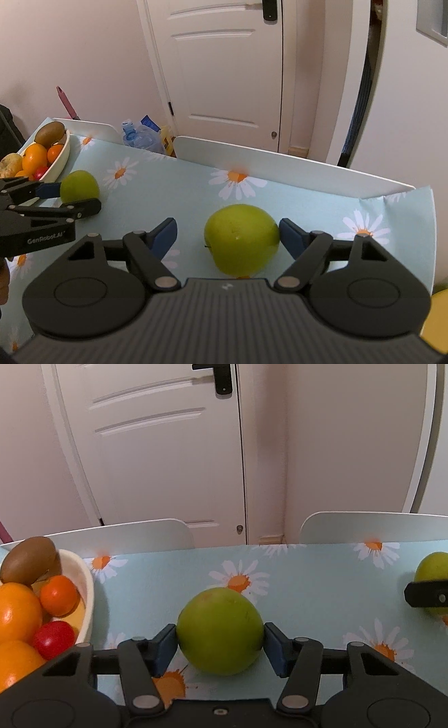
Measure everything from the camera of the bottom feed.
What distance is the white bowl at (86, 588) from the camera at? The camera is 18.0 cm from the white bowl at (86, 588).
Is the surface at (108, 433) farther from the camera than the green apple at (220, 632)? Yes
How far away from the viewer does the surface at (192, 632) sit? It's about 12.7 cm away.
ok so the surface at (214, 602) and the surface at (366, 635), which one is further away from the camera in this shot I'd go with the surface at (366, 635).
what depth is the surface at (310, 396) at Its depth is about 61.9 cm.
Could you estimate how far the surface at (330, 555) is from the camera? The depth is 22.6 cm.
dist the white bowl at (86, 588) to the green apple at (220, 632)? approx 12.4 cm
